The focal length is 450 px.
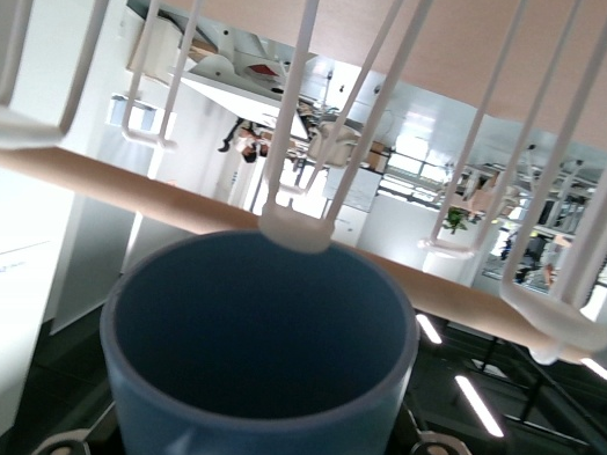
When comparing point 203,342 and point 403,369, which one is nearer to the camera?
point 403,369

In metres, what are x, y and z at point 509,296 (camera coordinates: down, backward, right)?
(0.018, -0.119, 0.054)

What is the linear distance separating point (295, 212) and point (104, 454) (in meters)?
0.081

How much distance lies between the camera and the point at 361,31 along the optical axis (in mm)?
437

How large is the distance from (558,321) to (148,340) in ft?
0.329

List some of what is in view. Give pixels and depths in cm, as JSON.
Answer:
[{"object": "prong", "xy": [291, 226], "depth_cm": 11.7}]

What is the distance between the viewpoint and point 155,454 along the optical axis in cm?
8.6

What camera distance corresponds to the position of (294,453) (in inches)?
3.09

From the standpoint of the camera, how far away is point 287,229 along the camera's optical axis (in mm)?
116

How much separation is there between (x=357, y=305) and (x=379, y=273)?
1.3 centimetres

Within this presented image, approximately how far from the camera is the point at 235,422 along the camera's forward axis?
0.076 metres

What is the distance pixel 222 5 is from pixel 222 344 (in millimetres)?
478

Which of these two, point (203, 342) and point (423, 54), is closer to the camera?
point (203, 342)

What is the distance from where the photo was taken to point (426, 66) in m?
0.479

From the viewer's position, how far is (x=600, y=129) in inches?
19.41

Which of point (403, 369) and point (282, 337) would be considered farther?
point (282, 337)

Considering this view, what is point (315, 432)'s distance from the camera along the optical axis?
78 mm

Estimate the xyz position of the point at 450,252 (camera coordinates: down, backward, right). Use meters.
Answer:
(0.011, -0.193, 0.063)
